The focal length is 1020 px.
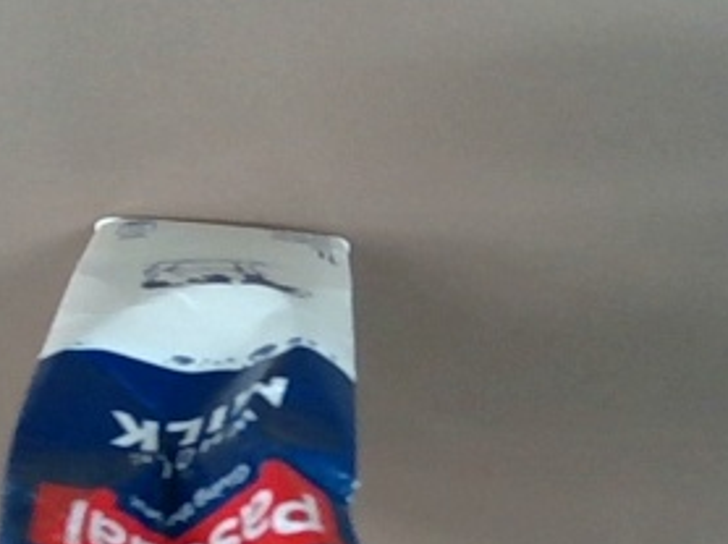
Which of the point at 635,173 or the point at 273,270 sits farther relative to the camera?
the point at 635,173

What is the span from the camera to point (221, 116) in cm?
28.9

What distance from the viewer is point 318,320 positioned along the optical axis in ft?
0.712

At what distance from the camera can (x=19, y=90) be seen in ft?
0.930

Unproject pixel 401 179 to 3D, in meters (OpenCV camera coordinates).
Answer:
(0.010, -0.026, 0.298)

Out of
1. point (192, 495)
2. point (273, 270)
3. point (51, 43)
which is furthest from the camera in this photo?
point (51, 43)

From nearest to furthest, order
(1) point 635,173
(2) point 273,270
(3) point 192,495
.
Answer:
(3) point 192,495 → (2) point 273,270 → (1) point 635,173

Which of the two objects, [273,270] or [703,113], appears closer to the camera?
[273,270]

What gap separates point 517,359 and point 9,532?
20.4cm

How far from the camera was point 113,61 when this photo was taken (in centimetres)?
28.3

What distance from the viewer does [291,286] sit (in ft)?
0.756

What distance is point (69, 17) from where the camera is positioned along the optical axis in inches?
10.96

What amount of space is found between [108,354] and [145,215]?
0.355ft

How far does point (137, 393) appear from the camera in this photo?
0.187 meters

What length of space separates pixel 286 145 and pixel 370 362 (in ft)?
0.235

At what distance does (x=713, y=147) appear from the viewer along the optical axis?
300 mm

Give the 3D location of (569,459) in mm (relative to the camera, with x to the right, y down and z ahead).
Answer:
(66, 61, 329)

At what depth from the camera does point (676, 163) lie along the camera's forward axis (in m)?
0.301

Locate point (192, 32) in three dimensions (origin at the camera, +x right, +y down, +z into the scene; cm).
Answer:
(-4.7, -6.4, 28.2)

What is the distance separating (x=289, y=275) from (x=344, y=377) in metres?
0.047

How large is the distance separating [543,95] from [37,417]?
17.6 cm

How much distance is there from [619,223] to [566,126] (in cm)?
3.3
